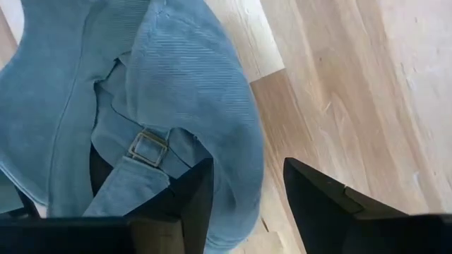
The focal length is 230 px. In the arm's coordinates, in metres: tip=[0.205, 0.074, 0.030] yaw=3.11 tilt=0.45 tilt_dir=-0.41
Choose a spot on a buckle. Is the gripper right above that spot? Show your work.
Buckle: pixel (147, 147)
Going straight down, the gripper lands at: (272, 145)
Offset right in the image ≈ -0.079 m
Offset up in the image ≈ -0.004 m
Image right, in the arm's axes = (cos(yaw), sin(yaw)) = (cos(3.11), sin(3.11)) = (-1.000, 0.032)
Image up, in the arm's axes = (-sin(yaw), cos(yaw)) = (-0.032, -1.000)
Move = offset right × image right + offset up × image up = -0.079 × (-1.000, 0.032) + (-0.004) × (-0.032, -1.000) = (0.079, 0.001) m
Goal = tip + move = (0.205, 0.074) + (0.079, 0.001) = (0.284, 0.075) m
Distance to move = √(0.079² + 0.001²) = 0.079 m
Lined up (within 0.02 m)? 0.079 ≥ 0.02, so no
